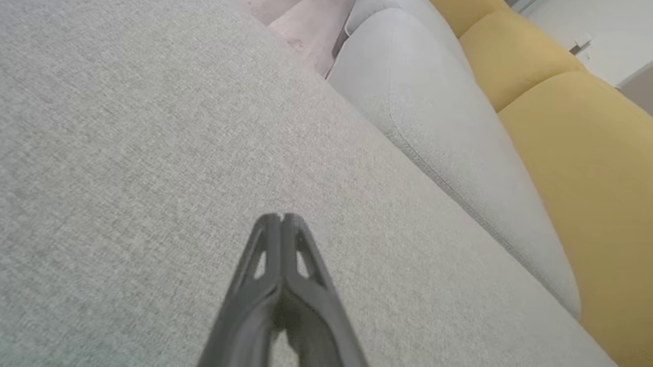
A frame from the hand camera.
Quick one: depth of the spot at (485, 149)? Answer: Roughly 82.7 cm from the viewpoint.
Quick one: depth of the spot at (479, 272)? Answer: Roughly 35.2 cm from the viewpoint.
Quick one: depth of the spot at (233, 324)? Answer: Roughly 6.9 cm from the viewpoint.
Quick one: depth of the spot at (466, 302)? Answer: Roughly 29.6 cm from the viewpoint.
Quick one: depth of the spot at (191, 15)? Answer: Roughly 27.8 cm from the viewpoint.
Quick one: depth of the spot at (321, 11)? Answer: Roughly 212.0 cm from the viewpoint.
